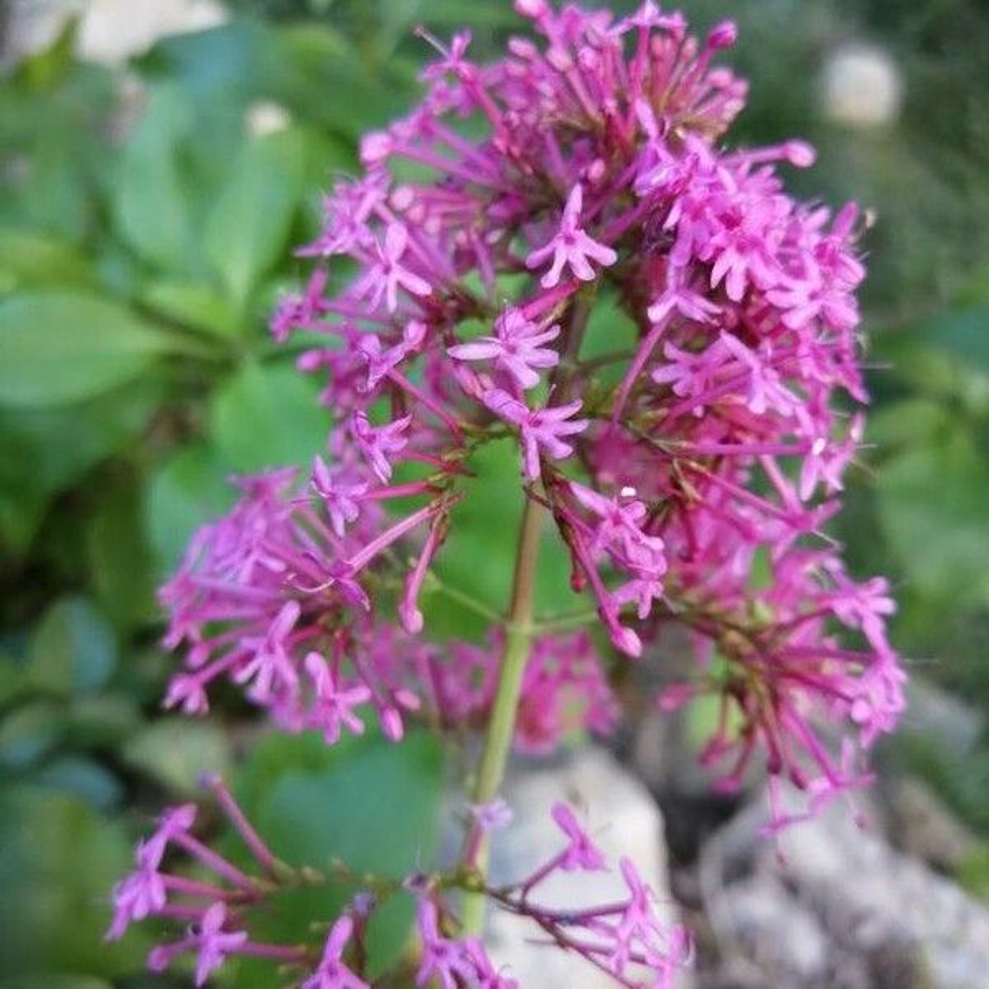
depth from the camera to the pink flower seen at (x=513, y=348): 18 centimetres.
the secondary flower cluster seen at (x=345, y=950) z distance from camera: 20 centimetres.
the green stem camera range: 21 centimetres.
